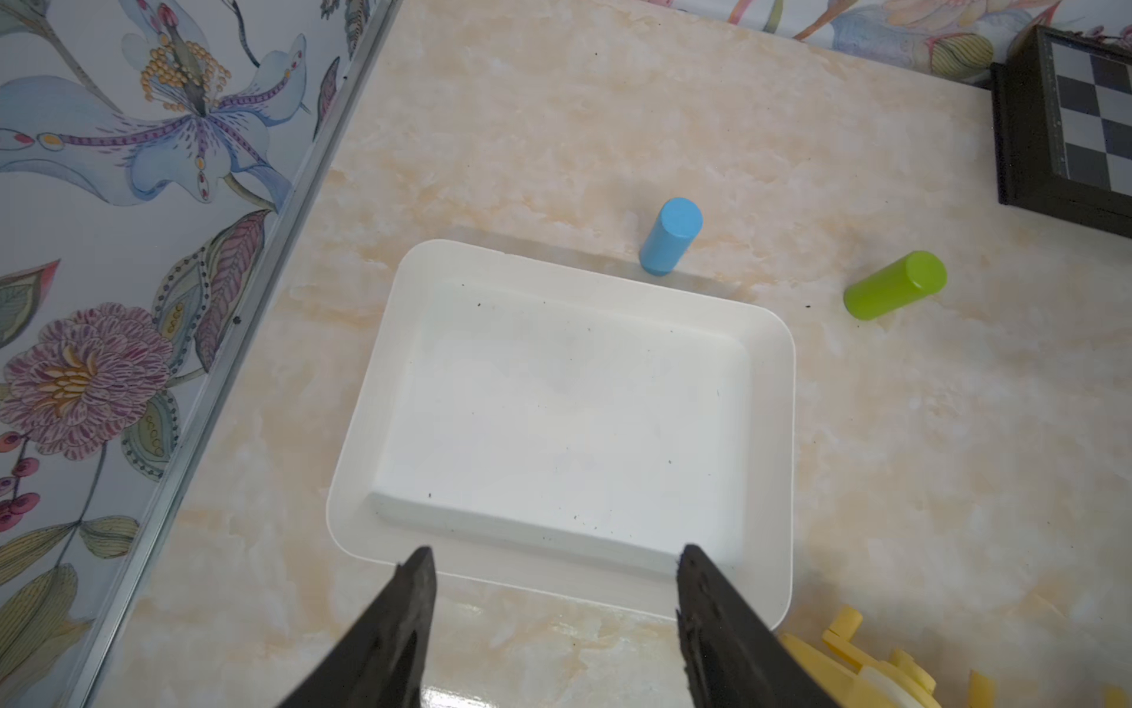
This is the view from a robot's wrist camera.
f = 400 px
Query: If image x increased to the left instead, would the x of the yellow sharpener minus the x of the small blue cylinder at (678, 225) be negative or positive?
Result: negative
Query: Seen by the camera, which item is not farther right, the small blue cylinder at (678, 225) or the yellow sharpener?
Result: the small blue cylinder
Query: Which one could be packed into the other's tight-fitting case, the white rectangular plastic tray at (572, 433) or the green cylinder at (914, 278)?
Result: the green cylinder
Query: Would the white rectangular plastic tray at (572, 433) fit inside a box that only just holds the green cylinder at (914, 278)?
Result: no
